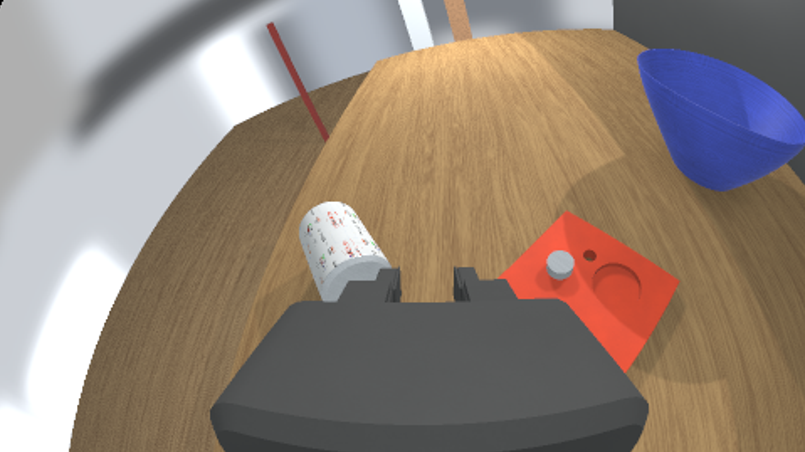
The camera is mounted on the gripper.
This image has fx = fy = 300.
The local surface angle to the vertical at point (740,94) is 25°.
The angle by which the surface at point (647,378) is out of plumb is 90°.
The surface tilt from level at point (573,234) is 0°.
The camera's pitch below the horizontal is 43°.
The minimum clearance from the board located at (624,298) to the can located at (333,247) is 4 inches.
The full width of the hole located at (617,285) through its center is 2 inches.
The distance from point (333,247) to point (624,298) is 11 inches.
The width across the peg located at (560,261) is 1 inch.
